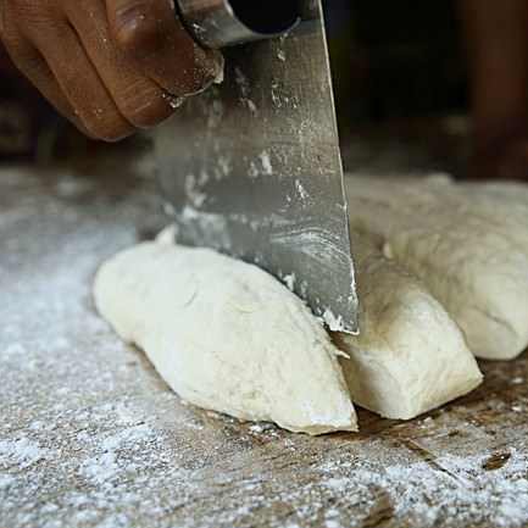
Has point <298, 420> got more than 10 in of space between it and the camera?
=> yep
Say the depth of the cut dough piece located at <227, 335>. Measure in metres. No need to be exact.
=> 0.59
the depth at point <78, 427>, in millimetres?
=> 588
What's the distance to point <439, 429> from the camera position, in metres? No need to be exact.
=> 0.59
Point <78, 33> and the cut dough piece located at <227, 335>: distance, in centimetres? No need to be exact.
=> 17
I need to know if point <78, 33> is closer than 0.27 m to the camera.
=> nope
